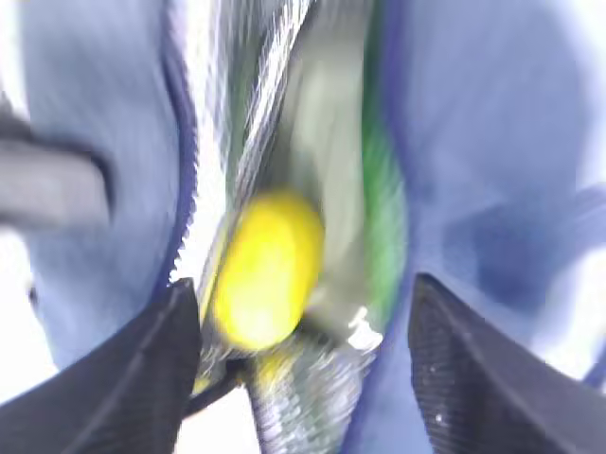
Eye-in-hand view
The camera sees the spot at pixel column 152, row 370 at a depth of 8.9cm.
The z-distance from the camera to the spot at pixel column 477, row 396 is 7.9cm.
The depth at the spot at pixel column 488, row 352 is 8.2cm.
The distance from the spot at pixel column 499, row 341 to the spot at pixel column 452, row 404 is 1.7cm.
Relative to the camera, the spot at pixel column 452, row 404 sits at a depth of 9.3cm.
The distance from the camera to the spot at pixel column 437, row 352 is 9.9cm.
